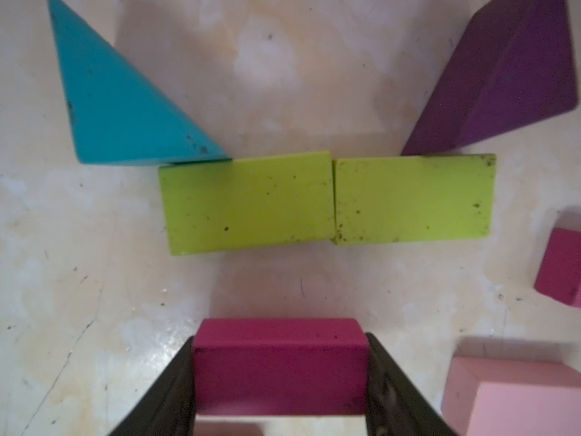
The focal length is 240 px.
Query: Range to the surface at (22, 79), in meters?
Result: 0.082
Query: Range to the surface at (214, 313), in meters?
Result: 0.104
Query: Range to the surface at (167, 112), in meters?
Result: 0.065
